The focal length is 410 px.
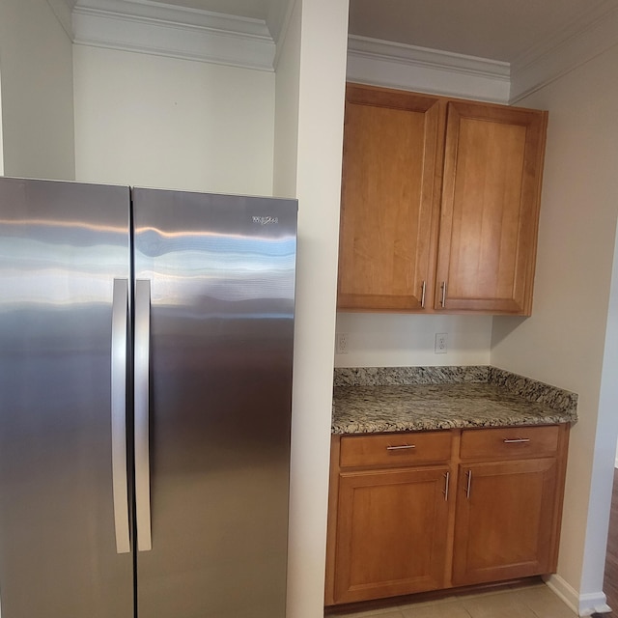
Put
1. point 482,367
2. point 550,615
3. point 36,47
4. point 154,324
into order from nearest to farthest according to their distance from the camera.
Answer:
point 154,324 → point 36,47 → point 550,615 → point 482,367

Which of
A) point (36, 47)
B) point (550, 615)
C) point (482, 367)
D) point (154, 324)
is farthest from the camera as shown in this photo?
point (482, 367)

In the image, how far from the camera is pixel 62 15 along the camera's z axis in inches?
67.1

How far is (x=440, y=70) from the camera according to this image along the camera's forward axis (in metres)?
2.21

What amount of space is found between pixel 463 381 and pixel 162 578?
1851 mm

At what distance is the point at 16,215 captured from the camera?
1104mm

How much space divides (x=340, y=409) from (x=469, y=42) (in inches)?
76.5

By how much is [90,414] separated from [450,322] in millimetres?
1943

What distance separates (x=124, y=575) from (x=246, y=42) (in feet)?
7.41

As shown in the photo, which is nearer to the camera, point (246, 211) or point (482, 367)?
point (246, 211)

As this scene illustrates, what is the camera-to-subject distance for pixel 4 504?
3.80ft

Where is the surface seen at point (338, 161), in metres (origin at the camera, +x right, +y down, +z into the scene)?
(0.11, -0.56, 1.54)

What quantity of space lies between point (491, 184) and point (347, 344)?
111 cm

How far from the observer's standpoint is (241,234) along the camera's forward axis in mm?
1258

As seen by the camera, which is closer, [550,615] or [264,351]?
[264,351]

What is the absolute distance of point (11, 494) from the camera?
3.80 feet

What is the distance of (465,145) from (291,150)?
3.10 ft

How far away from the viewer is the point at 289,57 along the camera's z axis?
1708mm

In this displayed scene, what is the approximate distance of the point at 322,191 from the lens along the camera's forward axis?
1.53 metres

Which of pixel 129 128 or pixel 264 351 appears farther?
pixel 129 128

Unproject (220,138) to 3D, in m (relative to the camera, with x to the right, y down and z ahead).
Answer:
(-0.44, -0.85, 2.03)

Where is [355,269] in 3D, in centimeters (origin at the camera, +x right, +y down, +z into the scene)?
(22, -18, 191)

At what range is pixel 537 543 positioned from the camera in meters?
1.96
